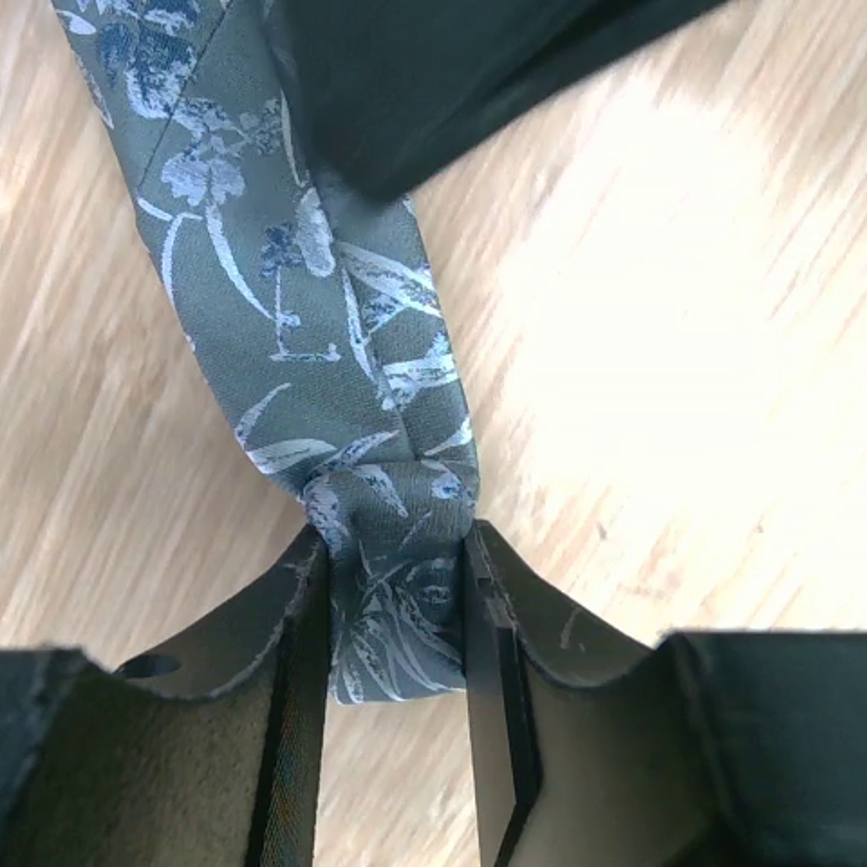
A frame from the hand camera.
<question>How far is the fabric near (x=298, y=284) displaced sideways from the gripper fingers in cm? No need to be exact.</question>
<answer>2 cm to the left or so.</answer>
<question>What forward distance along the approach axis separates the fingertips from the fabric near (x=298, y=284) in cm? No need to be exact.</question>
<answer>Still 2 cm.</answer>
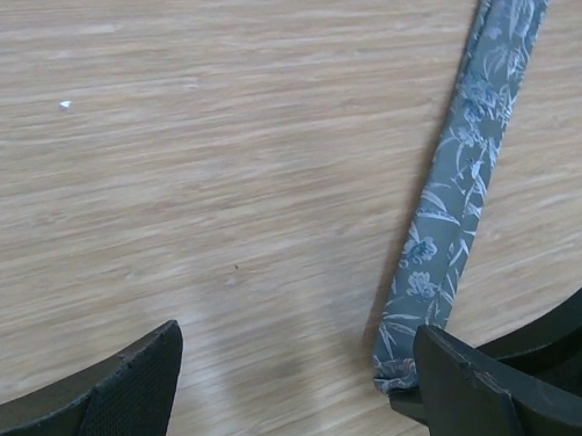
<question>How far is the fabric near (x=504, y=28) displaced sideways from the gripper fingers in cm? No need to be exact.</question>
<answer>14 cm to the right or so.</answer>
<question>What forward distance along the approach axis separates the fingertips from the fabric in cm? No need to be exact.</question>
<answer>Still 24 cm.</answer>
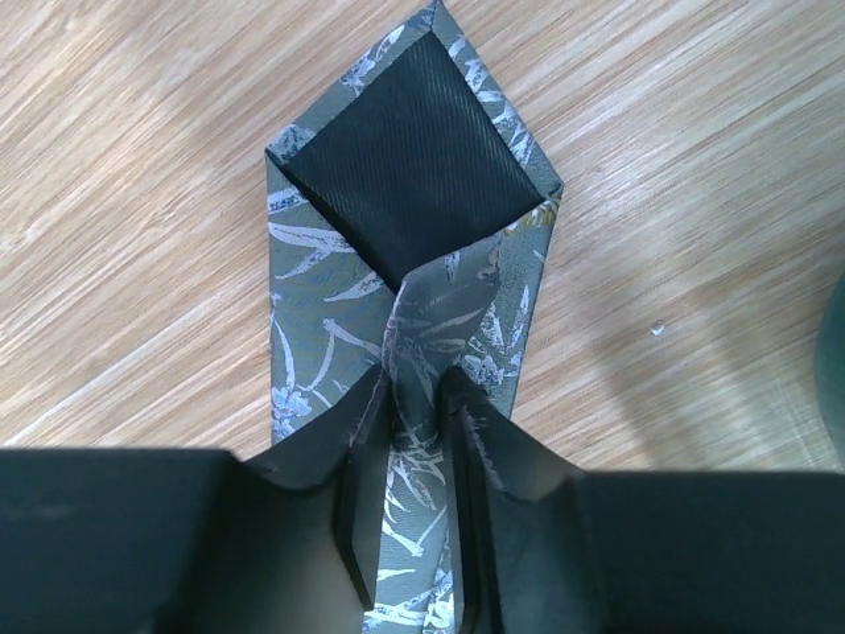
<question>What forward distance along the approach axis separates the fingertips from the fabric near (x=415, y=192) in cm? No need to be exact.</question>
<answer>Still 3 cm.</answer>
